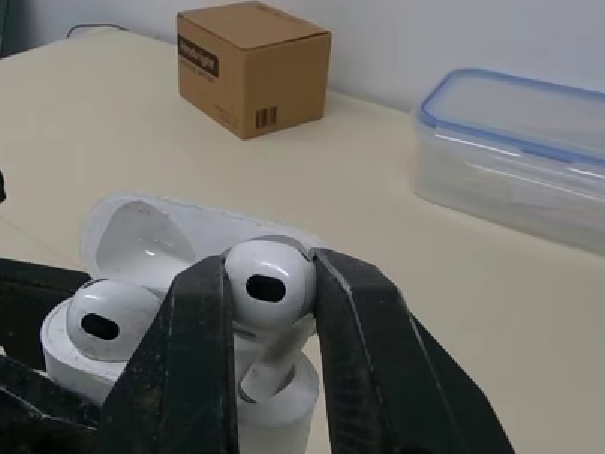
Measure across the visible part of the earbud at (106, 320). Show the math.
Real size ≈ 1.4 cm
Endpoints: (89, 355), (125, 283)
Apparent size = √((125 − 89)² + (355 − 283)²) = 80 px
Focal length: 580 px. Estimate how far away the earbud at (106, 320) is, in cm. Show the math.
Distance from the camera = focal length × real size / apparent size = 580 × 1.4 / 80 = 10.2 cm
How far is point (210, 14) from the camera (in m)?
0.621
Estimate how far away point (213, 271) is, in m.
0.091
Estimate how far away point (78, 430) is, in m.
0.093
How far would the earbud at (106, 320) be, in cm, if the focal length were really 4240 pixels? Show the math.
Distance from the camera = focal length × real size / apparent size = 4240 × 1.4 / 80 = 74.2 cm
